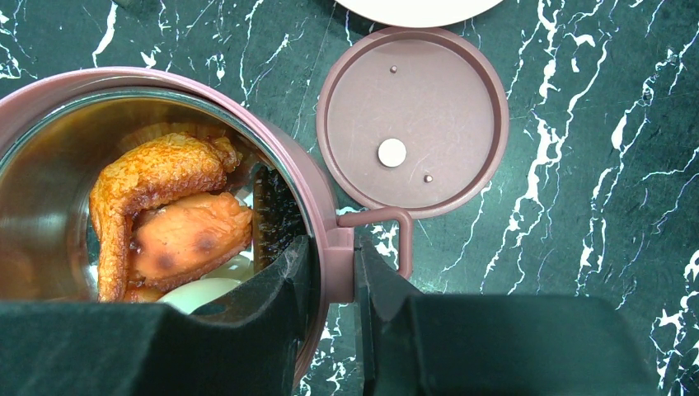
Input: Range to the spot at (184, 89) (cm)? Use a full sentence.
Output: The camera is separated from the spot at (184, 89) by 12.5 cm.
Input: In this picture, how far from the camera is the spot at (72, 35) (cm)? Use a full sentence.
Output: From the viewpoint of this photo, the spot at (72, 35) is 27.6 cm away.
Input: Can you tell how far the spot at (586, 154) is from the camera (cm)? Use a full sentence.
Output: The spot at (586, 154) is at a depth of 28.2 cm.
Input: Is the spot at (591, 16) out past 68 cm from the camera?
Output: Nope
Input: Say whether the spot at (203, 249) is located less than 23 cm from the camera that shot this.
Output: Yep
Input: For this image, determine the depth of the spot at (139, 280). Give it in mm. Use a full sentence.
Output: From where the picture was taken, the spot at (139, 280) is about 166 mm away.
